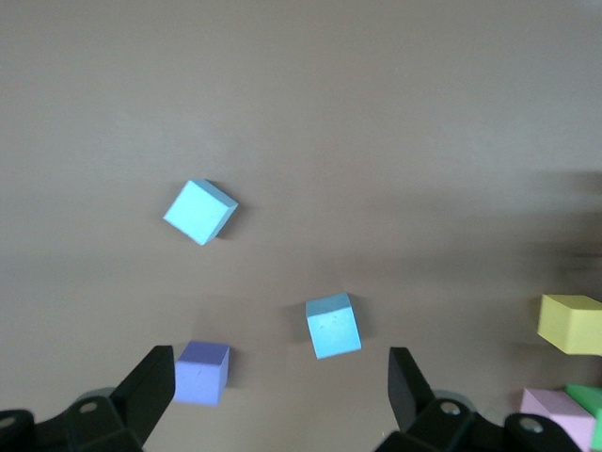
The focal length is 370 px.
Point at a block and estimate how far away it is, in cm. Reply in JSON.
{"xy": [201, 209], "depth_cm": 45.1}
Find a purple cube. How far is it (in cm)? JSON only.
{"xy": [201, 367], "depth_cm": 48.7}
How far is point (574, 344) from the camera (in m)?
0.47
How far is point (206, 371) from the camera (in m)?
0.49
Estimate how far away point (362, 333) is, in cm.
53.9
